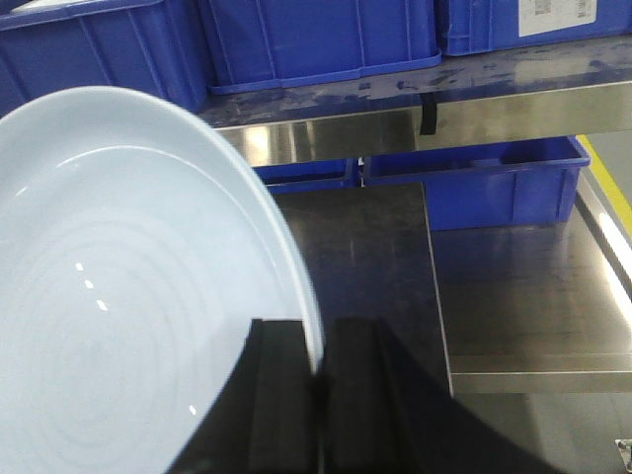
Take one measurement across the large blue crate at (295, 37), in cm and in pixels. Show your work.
Real size ≈ 32.7 cm
Opposite edges: (210, 47), (433, 23)
Apparent size = √((433 − 210)² + (47 − 23)²) = 224 px
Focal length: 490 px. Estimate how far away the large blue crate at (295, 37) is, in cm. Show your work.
Distance from the camera = focal length × real size / apparent size = 490 × 32.7 / 224 = 71.5 cm
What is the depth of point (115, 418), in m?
0.157
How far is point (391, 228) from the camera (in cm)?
56.2
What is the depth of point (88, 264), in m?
0.168
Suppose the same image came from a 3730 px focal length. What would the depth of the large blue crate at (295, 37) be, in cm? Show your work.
Distance from the camera = focal length × real size / apparent size = 3730 × 32.7 / 224 = 544.5 cm
